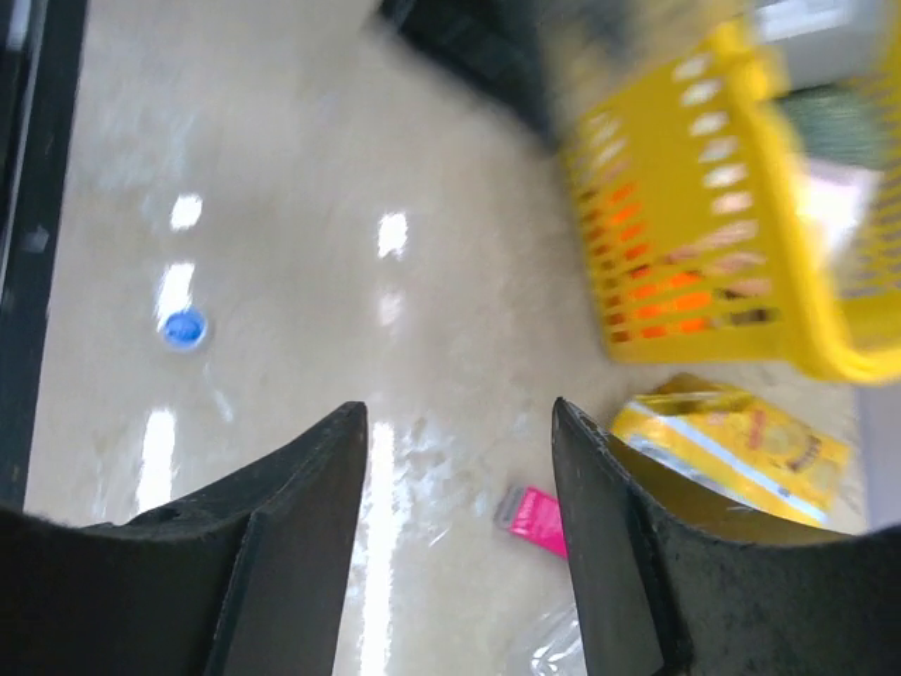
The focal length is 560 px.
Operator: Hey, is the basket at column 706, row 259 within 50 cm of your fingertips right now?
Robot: yes
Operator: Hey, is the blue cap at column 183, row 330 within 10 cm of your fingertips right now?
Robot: no
